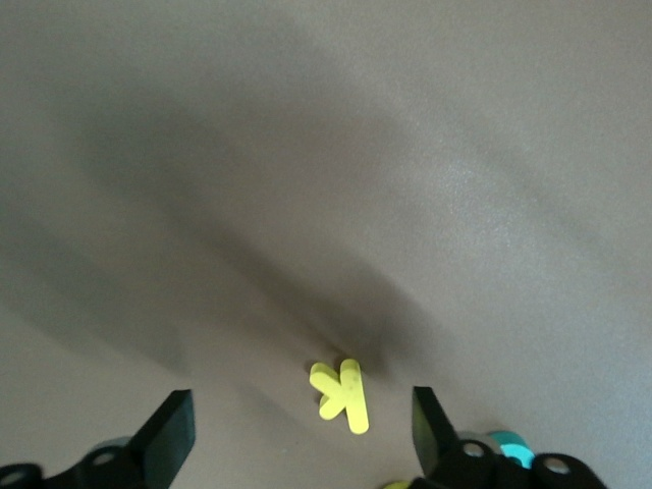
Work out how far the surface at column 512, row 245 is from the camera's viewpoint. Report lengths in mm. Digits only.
159
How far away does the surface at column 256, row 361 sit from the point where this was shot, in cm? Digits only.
17.7
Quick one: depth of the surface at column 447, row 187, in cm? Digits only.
15.4
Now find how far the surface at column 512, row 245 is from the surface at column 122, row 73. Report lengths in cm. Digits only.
16.6
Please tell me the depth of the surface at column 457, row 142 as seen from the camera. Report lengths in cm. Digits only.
15.0
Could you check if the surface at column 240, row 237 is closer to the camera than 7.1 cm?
no
